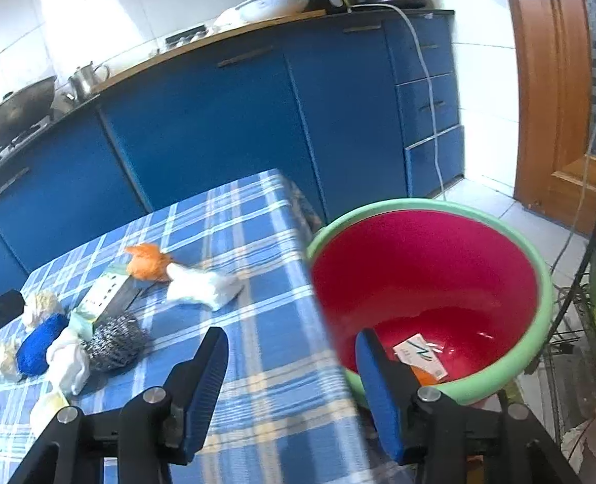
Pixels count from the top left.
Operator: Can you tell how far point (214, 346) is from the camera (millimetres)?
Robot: 101 mm
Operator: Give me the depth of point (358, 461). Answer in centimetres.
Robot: 13.3 cm
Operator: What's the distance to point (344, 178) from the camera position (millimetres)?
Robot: 969 mm
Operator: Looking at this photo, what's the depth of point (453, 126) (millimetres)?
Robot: 1144 mm
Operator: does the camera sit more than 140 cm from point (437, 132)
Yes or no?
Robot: No
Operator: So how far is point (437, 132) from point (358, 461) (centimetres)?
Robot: 123.6 cm
